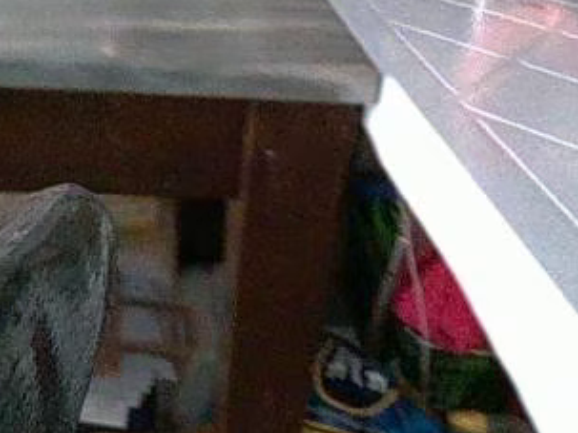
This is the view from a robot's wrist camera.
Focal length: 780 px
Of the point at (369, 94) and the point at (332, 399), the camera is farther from the point at (332, 399).
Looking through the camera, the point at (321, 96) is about 16.7 inches away.
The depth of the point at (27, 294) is 2.9 inches.
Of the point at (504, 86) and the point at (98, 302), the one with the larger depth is the point at (504, 86).
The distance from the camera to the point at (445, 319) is 35.9 inches.
